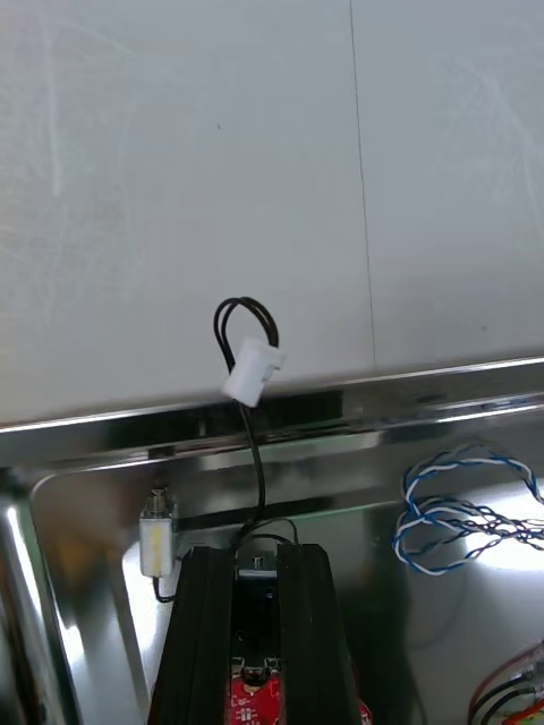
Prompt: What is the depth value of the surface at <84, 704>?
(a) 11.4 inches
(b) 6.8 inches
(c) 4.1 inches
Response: (b) 6.8 inches

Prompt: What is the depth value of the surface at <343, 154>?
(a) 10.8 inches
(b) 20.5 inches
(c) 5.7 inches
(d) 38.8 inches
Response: (c) 5.7 inches

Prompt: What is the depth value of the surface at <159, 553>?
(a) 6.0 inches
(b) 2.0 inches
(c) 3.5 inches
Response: (a) 6.0 inches

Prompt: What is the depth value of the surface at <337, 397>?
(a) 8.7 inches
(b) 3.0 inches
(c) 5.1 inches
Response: (c) 5.1 inches

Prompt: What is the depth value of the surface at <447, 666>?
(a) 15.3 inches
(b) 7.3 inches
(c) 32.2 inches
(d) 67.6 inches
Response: (b) 7.3 inches

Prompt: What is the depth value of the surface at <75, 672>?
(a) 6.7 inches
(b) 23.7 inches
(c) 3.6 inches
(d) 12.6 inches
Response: (a) 6.7 inches

